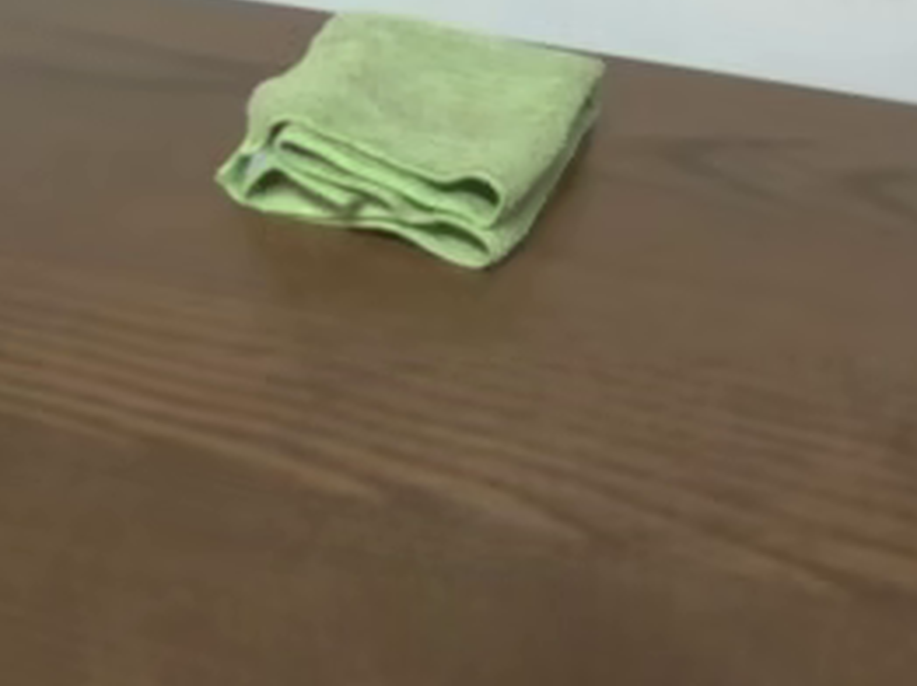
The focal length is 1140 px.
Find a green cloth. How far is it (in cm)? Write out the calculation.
Pixel: (425, 120)
Opposite edges: (256, 88), (560, 170)
Apparent span = √((560 − 256)² + (170 − 88)²) = 315 px
Real span ≈ 13.0 cm
Distance from the camera = focal length × real span / apparent span = 1140 × 13.0 / 315 = 47.0 cm
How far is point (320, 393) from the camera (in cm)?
37.3
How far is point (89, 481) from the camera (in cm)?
33.4
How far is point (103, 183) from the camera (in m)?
0.472
